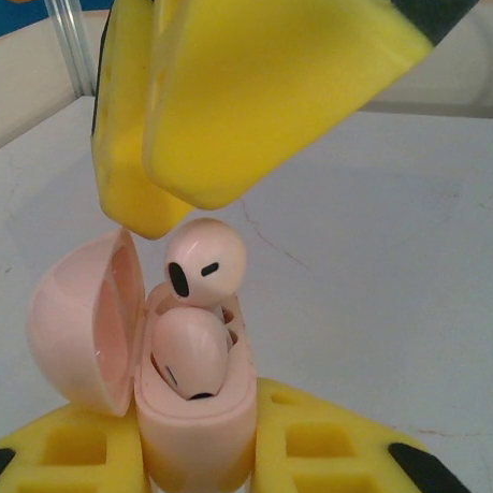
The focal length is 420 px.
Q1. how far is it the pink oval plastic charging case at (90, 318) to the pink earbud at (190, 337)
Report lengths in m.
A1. 0.016 m

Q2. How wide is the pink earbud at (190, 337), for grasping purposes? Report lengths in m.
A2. 0.012 m

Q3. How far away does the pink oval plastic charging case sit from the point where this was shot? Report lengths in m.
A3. 0.061 m

